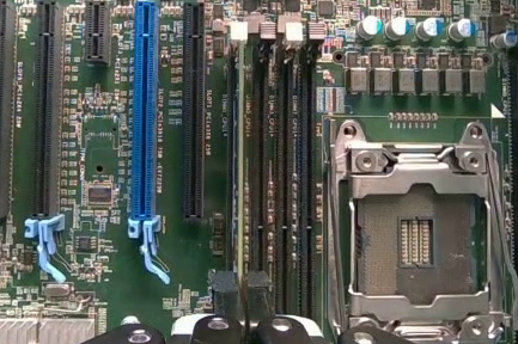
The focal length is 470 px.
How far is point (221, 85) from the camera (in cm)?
20.7
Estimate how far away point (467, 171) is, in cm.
20.2
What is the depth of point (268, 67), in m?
0.203
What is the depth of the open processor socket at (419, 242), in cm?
20.7
